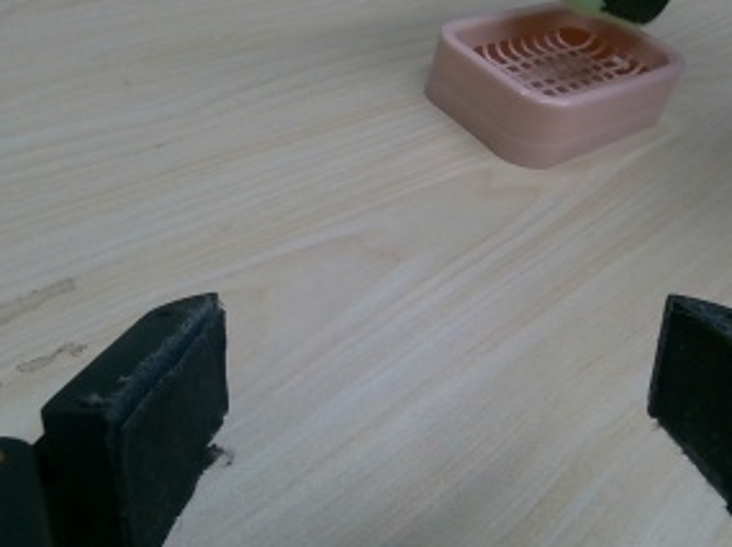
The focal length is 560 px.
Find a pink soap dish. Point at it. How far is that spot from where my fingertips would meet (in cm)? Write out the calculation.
Where the fingertips would meet: pixel (438, 327), depth ≈ 11.4 cm
Pink soap dish: pixel (550, 78), depth ≈ 28.1 cm
Ahead = object depth - fingertip depth = 28.1 - 11.4 = 16.7 cm
Right of the fingertips ≈ 7.1 cm
Down from the fingertips ≈ -11.5 cm
Straight-line distance = √(ahead² + right² + down²) = √(16.7² + 7.1² + (-11.5)²) = 21.5 cm
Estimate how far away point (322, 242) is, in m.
0.214
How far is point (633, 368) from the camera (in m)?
0.196
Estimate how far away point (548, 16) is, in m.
0.310
